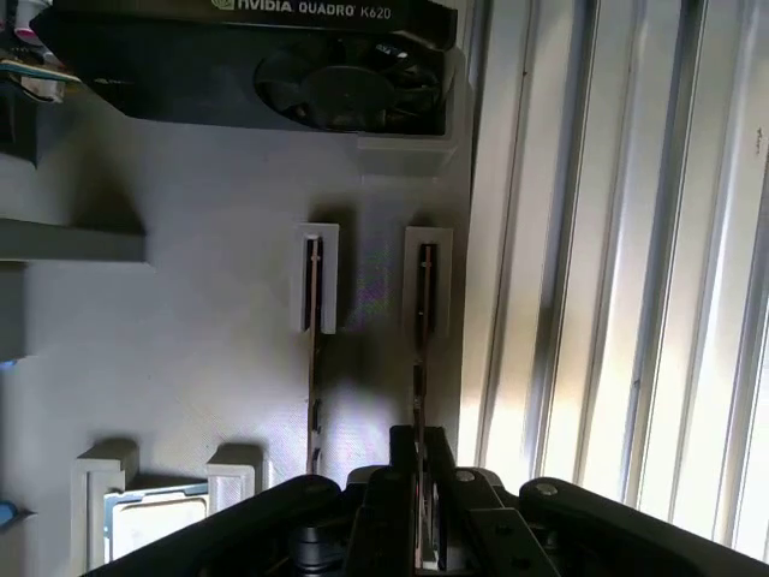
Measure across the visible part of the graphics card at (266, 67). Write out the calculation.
True span ≈ 9.3 cm
Opposite edges: (66, 67), (453, 67)
Apparent span = 453 - 66 = 387 px
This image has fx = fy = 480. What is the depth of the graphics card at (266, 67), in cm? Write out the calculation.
Depth = focal length * true span / apparent span = 480 * 9.3 / 387 = 11.5 cm
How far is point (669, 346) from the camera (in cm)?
18.0
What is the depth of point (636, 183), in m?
0.174
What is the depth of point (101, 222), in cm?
16.8
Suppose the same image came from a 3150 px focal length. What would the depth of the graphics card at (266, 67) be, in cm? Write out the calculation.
Depth = focal length * true span / apparent span = 3150 * 9.3 / 387 = 75.7 cm
